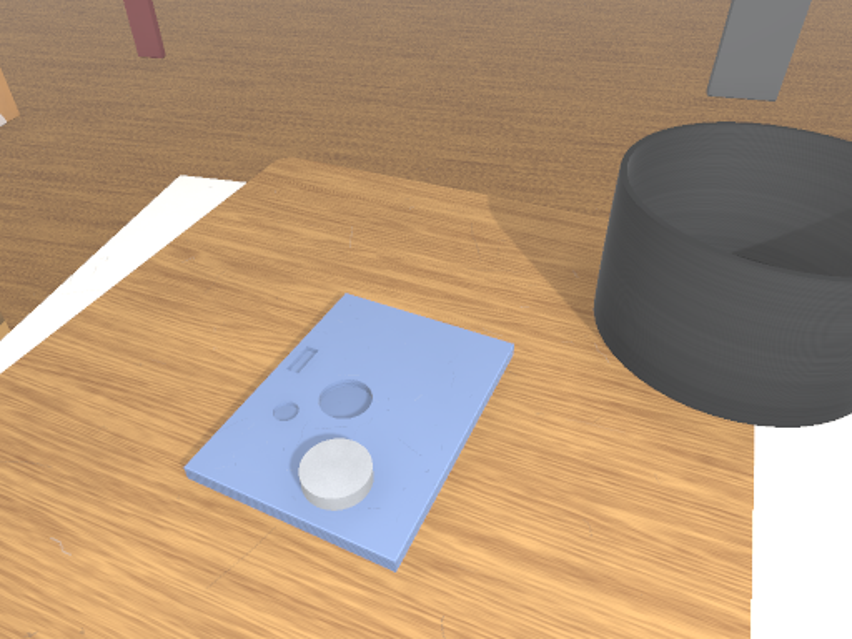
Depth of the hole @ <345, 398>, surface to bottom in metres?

About 0.005 m

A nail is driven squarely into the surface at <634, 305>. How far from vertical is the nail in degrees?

About 89 degrees

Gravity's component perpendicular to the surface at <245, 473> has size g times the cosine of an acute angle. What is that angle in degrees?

About 0 degrees

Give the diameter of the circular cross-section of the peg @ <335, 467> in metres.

About 0.033 m

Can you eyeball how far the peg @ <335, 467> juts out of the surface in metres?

About 0.009 m

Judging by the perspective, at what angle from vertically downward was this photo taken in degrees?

About 50 degrees

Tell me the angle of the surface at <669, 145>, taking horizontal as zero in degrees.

About 90 degrees

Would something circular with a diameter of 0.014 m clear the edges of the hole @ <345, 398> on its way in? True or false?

True

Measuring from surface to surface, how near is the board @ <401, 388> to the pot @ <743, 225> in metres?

About 0.056 m

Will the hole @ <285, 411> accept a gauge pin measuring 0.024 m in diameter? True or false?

False

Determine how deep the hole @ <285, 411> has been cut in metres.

About 0.003 m

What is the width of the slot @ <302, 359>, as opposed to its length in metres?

About 0.008 m

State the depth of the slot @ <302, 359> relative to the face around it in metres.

About 0.003 m

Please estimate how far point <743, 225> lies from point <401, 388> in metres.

About 0.263 m

